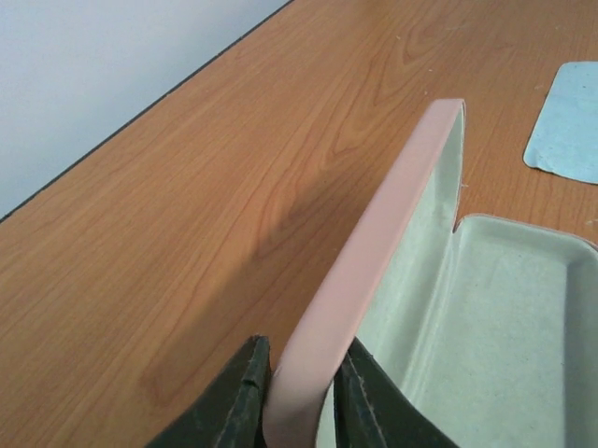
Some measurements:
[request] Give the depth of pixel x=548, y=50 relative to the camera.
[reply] Around 31.5 cm.
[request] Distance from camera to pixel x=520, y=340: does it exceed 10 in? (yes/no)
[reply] no
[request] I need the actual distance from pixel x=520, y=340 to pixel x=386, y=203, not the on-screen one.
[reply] Roughly 11.4 cm.
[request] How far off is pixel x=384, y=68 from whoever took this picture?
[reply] Around 33.4 cm.
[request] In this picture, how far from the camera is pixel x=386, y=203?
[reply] 11.2 cm from the camera.
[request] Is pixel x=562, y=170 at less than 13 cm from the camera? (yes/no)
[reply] no
